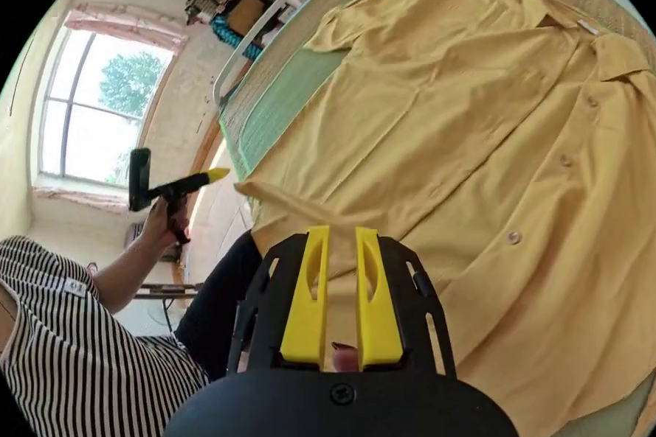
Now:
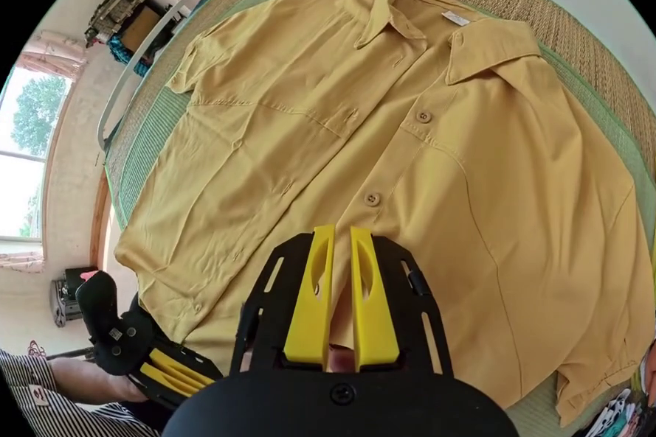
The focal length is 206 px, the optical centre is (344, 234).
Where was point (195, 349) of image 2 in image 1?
hidden
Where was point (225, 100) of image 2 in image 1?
[395, 55]
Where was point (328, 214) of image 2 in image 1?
[523, 164]
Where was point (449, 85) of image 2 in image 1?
[601, 81]
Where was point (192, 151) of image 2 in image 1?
[356, 95]
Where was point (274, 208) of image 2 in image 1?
[465, 151]
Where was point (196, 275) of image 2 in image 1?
[348, 213]
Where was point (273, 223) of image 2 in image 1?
[464, 165]
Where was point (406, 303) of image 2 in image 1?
on the gripper
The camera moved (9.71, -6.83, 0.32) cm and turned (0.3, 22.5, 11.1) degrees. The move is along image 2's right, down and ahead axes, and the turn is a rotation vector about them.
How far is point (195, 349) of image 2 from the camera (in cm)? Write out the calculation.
Match in image 1: hidden, so can't triangulate
Depth by eye ≈ 21.6 cm
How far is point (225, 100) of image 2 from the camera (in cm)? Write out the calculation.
Match in image 1: (395, 55)
Lens distortion: too large to triangulate
Depth by eye ≈ 22.3 cm
